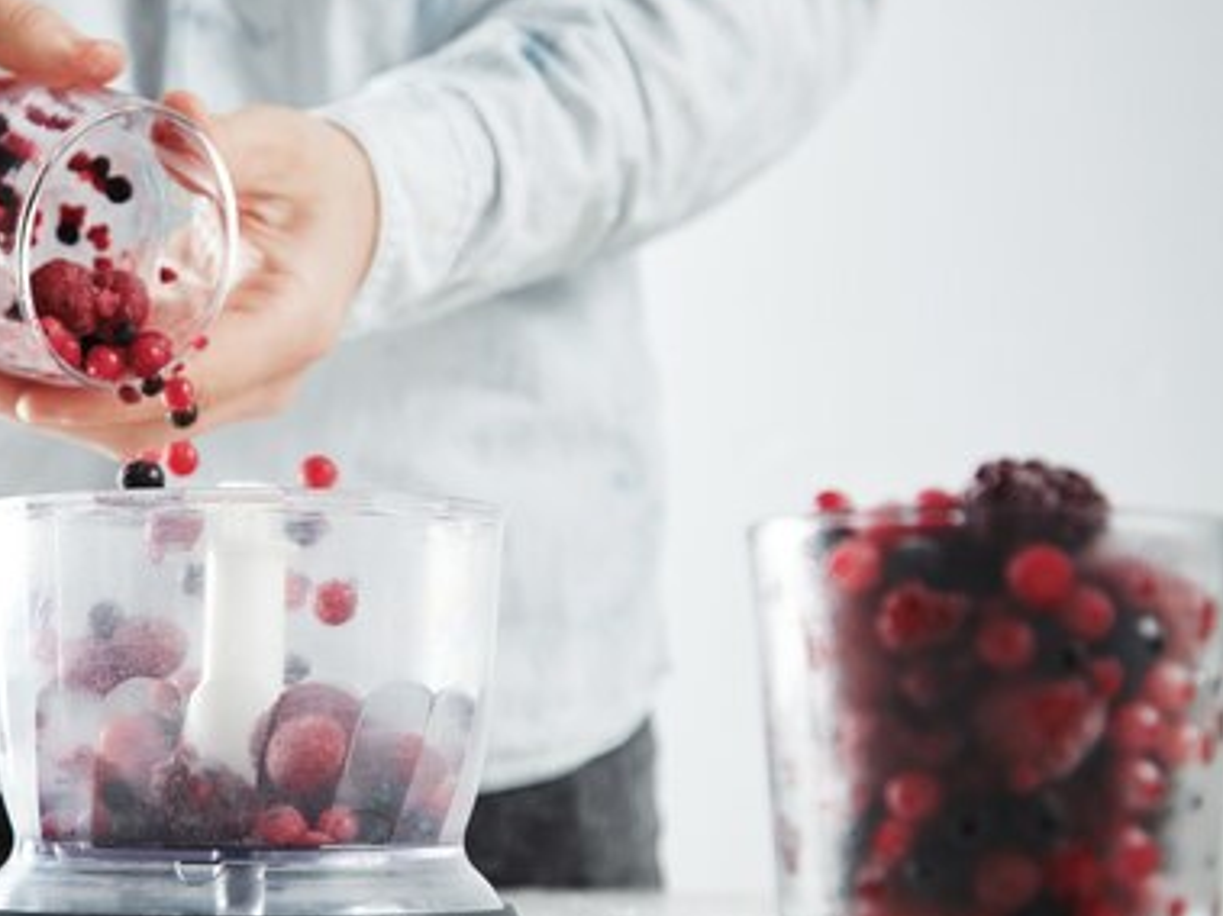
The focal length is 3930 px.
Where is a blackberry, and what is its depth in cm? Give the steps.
Position in the image: (1034, 504)
Opposite edges: (963, 495), (1105, 514)
Size in the image = sqrt((1105 - 963)^2 + (514 - 495)^2) = 143 px
Actual size: about 2.6 cm
Distance = focal length * actual size / size in the image = 3930 * 2.6 / 143 = 71.5 cm
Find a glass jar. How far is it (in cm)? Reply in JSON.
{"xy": [998, 756], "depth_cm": 71.8}
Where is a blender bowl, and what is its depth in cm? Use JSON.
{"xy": [237, 720], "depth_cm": 86.0}
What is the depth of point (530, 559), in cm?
127.3
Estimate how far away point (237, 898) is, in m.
0.859
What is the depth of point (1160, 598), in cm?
72.2
